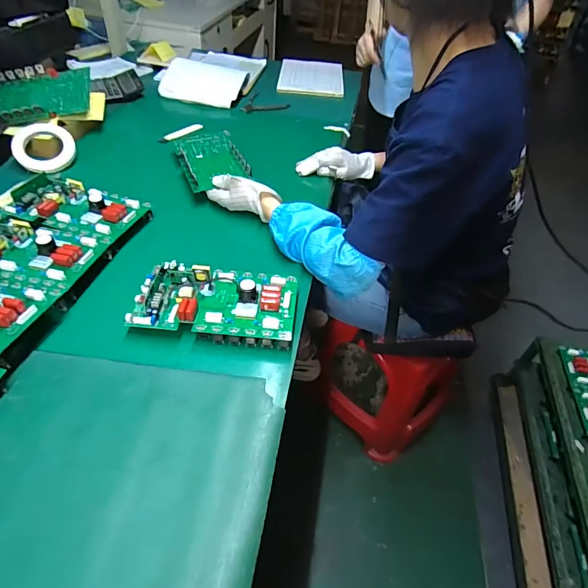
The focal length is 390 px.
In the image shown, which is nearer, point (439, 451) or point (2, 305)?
point (2, 305)

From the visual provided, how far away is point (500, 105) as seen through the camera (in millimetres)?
527

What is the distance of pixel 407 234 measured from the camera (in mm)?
591

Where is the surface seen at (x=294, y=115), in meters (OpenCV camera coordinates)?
(0.002, -0.495, 1.096)

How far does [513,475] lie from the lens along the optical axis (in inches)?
40.14

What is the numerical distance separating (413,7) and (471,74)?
0.113 meters

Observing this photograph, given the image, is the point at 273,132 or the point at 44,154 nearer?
the point at 44,154

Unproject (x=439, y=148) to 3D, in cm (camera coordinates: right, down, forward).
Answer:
(19.1, -19.1, 51.8)

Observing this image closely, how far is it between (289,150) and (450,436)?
95.1 centimetres

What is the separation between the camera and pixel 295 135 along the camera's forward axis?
1.012 metres

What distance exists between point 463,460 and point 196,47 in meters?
1.611

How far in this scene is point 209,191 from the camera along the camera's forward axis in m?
0.758

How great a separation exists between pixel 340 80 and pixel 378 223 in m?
0.878

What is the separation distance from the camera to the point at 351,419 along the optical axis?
3.591ft

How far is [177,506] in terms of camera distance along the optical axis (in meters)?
0.404

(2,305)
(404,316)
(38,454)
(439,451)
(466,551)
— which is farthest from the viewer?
(439,451)

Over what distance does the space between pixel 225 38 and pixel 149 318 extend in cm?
151.7

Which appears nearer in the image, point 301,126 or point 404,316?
point 404,316

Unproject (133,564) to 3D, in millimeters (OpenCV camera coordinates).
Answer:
(-150, 253, 368)

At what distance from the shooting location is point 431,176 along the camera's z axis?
21.19 inches

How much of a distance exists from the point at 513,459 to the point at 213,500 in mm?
959

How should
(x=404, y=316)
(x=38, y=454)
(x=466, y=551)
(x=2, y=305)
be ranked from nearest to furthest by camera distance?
1. (x=38, y=454)
2. (x=2, y=305)
3. (x=404, y=316)
4. (x=466, y=551)

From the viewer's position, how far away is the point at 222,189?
74.9 centimetres
